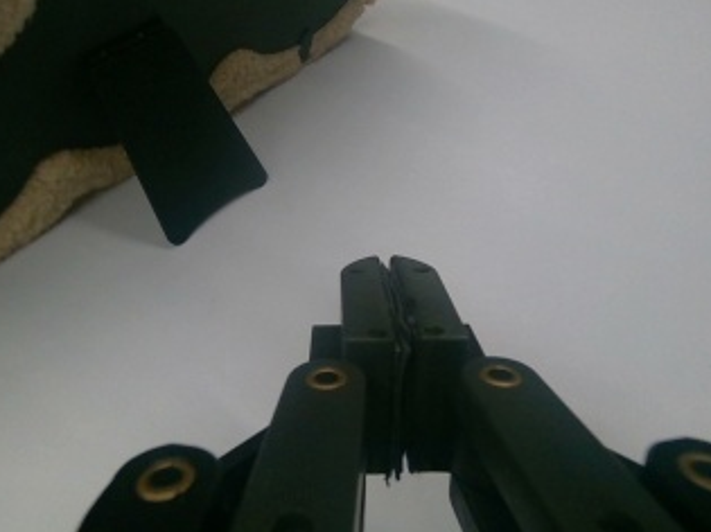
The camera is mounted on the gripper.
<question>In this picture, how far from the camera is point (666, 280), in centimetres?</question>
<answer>20.0</answer>
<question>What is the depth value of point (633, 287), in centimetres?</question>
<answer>19.7</answer>
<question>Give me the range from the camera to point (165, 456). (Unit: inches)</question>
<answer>2.3</answer>
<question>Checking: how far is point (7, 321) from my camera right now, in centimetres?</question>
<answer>18.1</answer>
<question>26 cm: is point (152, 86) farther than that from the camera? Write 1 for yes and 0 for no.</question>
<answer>0</answer>
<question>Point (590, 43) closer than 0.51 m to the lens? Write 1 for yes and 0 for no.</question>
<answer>1</answer>
